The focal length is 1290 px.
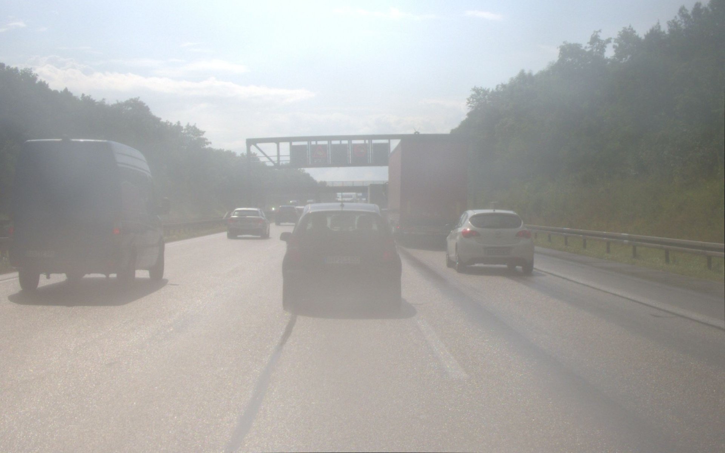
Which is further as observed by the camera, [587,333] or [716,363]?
[587,333]

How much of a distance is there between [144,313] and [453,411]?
368 inches

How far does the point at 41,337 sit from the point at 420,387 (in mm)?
5766

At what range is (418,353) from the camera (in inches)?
529

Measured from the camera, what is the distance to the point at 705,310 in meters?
19.3

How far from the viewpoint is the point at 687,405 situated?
9932 millimetres

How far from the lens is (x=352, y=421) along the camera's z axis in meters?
9.10

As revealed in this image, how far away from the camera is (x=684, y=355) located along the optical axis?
43.8ft

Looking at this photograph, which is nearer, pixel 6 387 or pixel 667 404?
pixel 667 404

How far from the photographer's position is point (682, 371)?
12.0m

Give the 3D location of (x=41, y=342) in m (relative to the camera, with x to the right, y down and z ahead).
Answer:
(-3.44, 1.29, 13.97)

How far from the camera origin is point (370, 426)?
882 centimetres

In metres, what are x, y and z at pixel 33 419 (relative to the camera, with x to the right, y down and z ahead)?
(-2.33, 1.40, 9.21)

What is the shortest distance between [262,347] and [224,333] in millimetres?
1539

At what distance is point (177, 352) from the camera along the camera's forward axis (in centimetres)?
1361

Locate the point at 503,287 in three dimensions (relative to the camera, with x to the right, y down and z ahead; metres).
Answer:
(2.74, 1.23, 24.66)

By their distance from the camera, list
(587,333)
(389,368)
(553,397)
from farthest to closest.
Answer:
(587,333) > (389,368) > (553,397)

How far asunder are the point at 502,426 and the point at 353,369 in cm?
324

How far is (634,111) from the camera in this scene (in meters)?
69.5

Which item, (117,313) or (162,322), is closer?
(162,322)

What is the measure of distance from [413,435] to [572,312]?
34.1ft

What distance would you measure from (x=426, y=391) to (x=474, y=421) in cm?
143

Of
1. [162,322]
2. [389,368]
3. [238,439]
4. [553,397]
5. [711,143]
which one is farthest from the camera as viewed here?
[711,143]
